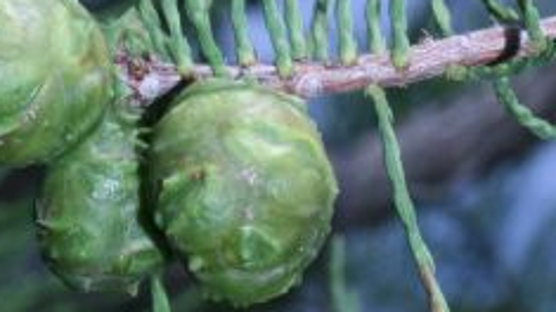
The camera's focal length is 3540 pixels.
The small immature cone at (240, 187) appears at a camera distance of thirty-four centimetres.
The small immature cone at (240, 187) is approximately two centimetres in width.
